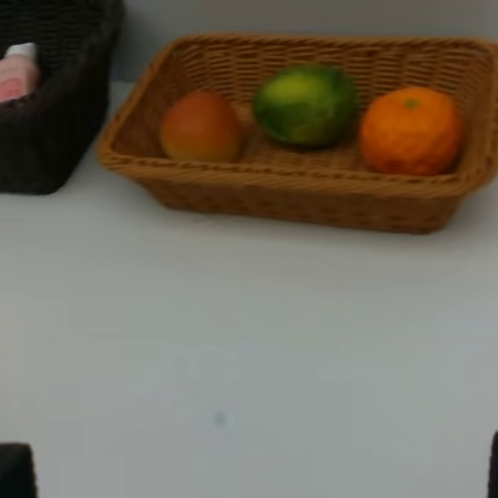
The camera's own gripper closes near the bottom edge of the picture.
From the end effector fingertips to the tan basket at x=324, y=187 it is 389 millimeters.
